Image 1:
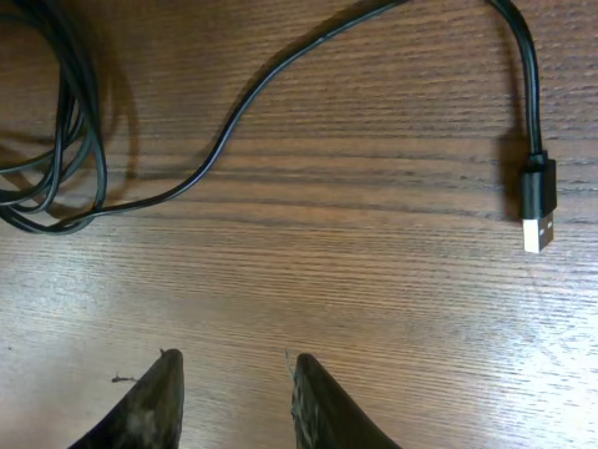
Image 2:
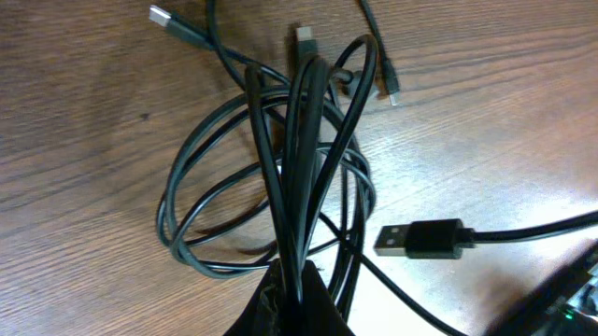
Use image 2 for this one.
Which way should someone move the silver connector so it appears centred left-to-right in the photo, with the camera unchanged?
left
